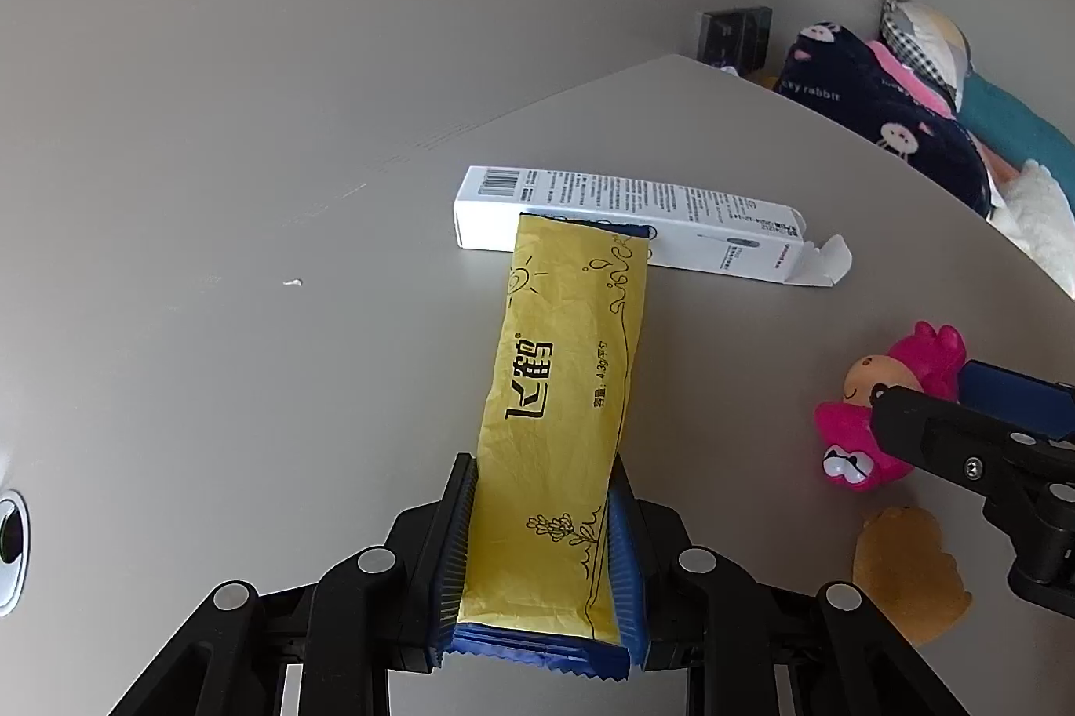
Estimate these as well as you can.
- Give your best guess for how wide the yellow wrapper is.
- Approx. 1.3 inches
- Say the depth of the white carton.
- Approx. 6.7 inches
